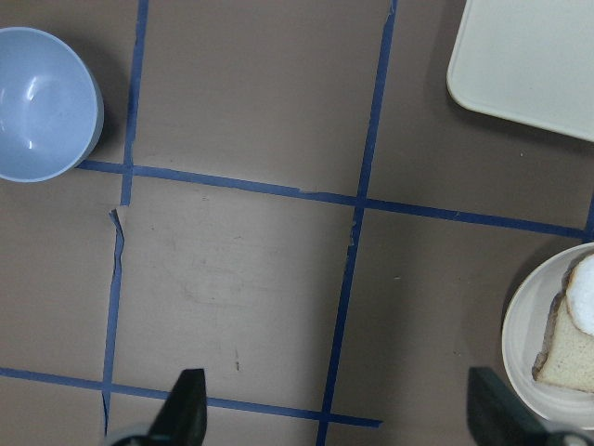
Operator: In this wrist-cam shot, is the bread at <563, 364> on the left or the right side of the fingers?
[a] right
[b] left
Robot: [a]
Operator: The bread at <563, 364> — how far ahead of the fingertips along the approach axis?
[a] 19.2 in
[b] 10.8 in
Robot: [b]
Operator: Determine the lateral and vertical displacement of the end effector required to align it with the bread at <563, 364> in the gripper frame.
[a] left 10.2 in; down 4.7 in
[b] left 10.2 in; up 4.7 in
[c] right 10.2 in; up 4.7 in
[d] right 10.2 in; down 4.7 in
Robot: [d]
